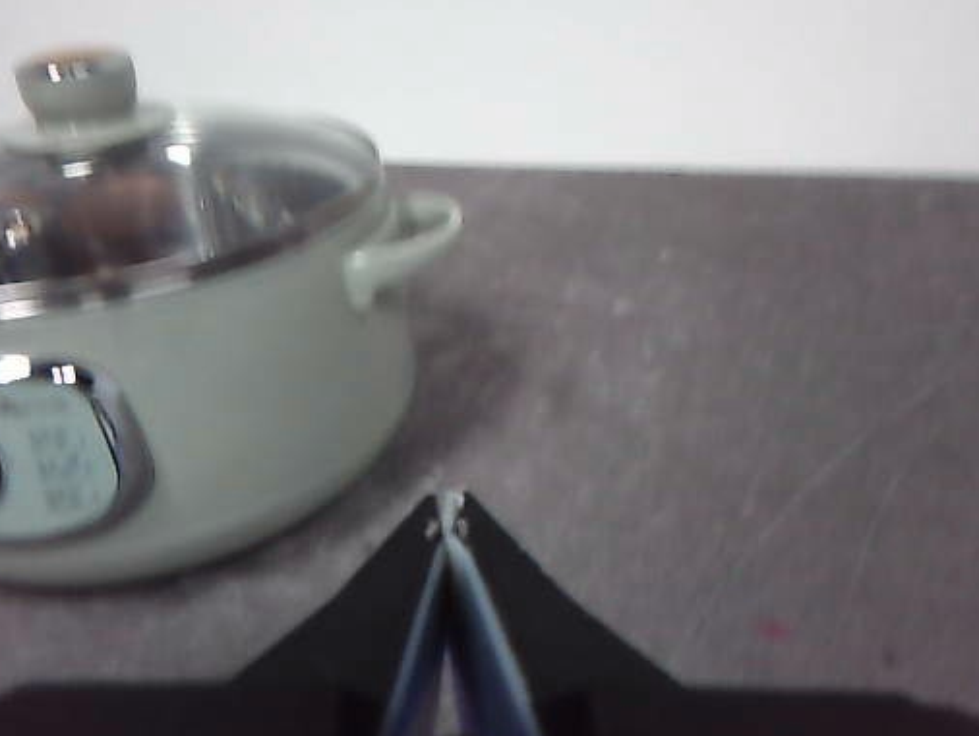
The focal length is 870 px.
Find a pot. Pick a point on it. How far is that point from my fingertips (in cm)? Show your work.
Where the fingertips would meet: at (447, 516), depth ≈ 13.4 cm
Pot: at (117, 341), depth ≈ 28.9 cm
Forward = object depth - fingertip depth = 28.9 - 13.4 = 15.5 cm
Right of the fingertips ≈ -10.9 cm
Down from the fingertips ≈ -2.8 cm
Straight-line distance = √(forward² + right² + down²) = √(15.5² + (-10.9)² + (-2.8)²) = 19.2 cm
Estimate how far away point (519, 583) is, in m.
0.100
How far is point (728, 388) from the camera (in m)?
0.456
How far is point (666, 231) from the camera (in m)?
0.643
